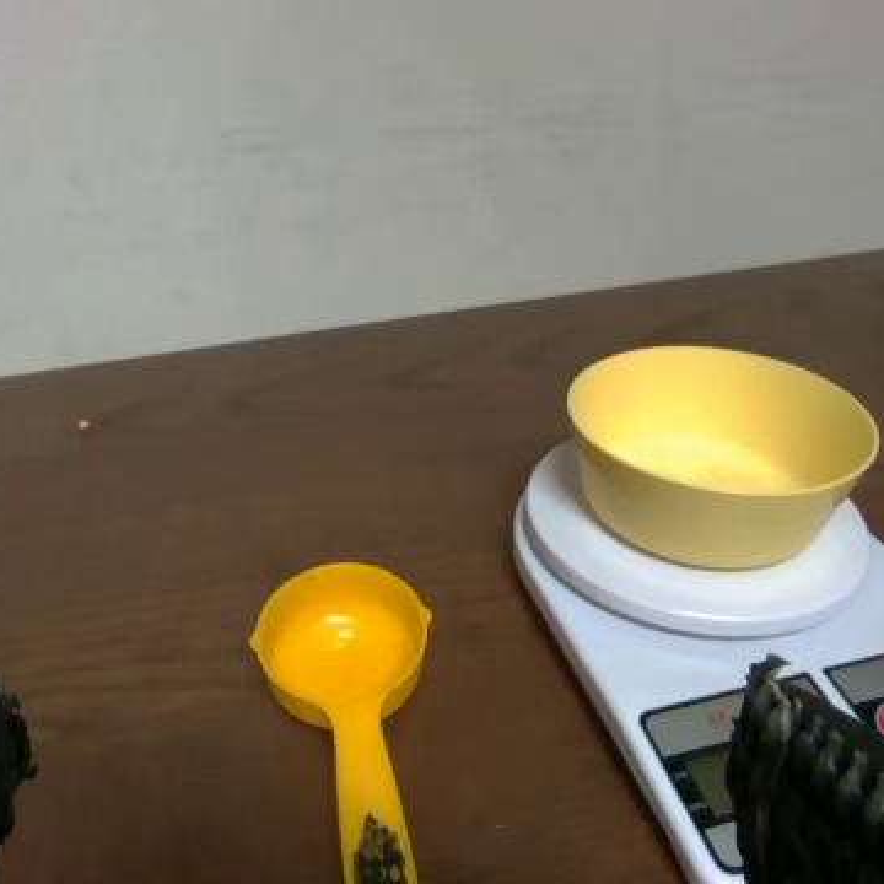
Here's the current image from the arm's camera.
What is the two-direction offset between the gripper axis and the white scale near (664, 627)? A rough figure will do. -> It's 10 centimeters right and 12 centimeters down.
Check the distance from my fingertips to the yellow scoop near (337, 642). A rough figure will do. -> I estimate 24 centimeters.
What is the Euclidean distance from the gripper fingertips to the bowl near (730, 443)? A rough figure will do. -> Approximately 32 centimeters.
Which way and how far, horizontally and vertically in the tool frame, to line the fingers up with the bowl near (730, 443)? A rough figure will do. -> Go 16 centimeters right and 9 centimeters down.
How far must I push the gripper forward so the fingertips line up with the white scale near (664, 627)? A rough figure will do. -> 17 centimeters more.
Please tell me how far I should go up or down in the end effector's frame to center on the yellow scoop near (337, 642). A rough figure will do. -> Move the gripper 15 centimeters down.
